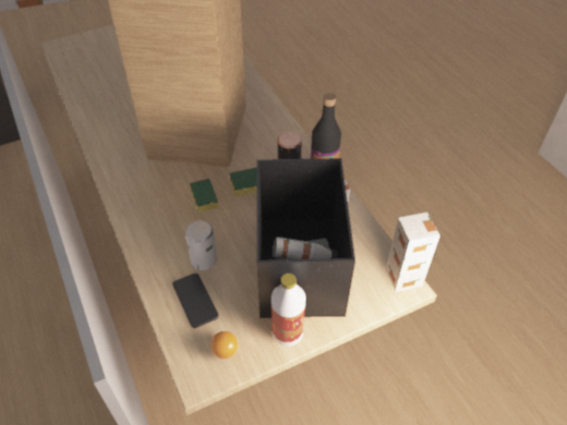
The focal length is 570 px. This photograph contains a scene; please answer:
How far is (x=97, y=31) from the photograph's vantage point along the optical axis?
210.8 cm

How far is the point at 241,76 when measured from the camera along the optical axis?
1.683 metres

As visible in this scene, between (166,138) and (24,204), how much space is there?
3.953 feet

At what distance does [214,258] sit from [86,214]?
49.00 inches

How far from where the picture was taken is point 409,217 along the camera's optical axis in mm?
1256

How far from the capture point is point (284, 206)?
4.799 ft

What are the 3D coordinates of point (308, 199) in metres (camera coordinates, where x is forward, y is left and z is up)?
(1.447, -0.062, 0.032)

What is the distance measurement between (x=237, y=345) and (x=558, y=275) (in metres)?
1.544

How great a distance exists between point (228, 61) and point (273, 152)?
1.046ft

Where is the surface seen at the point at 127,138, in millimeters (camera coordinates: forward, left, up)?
(1715, 478, 224)

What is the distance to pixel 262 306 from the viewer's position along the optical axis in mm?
1274

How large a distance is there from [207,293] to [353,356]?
0.842 m

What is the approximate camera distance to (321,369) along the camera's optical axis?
1964mm

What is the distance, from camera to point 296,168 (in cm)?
136.0

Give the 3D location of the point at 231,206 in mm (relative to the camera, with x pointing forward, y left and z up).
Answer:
(1538, 141, 16)

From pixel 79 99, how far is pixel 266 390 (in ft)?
3.785

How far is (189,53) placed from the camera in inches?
53.60

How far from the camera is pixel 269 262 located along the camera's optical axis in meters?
1.147
